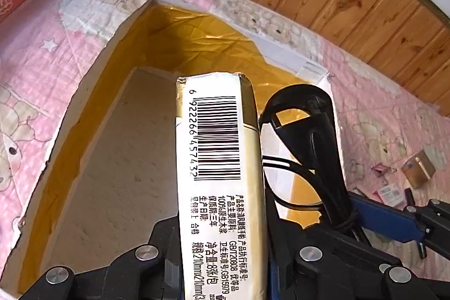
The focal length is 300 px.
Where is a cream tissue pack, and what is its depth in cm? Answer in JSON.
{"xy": [220, 186], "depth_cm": 7.8}
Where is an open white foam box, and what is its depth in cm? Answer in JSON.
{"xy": [95, 109], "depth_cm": 25.9}
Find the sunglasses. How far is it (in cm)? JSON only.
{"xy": [307, 148], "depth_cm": 14.2}
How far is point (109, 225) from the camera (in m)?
0.26
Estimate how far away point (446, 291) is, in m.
0.06
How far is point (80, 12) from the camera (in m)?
0.40
